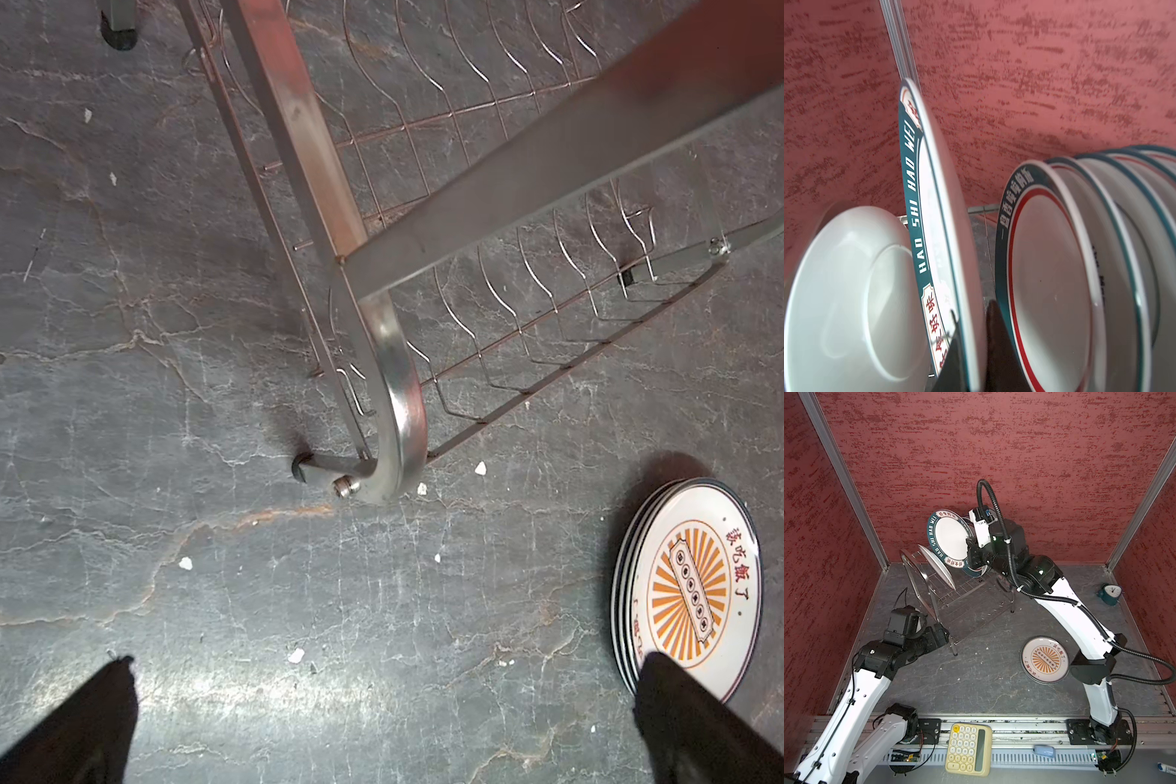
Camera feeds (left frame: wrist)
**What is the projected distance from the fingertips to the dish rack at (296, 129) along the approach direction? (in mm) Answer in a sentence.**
The fingertips would draw level with the dish rack at (296, 129) after a forward move of 89 millimeters.

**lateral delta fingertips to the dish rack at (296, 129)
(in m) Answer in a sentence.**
The lateral offset of the dish rack at (296, 129) from the gripper fingertips is 0.022 meters to the left.

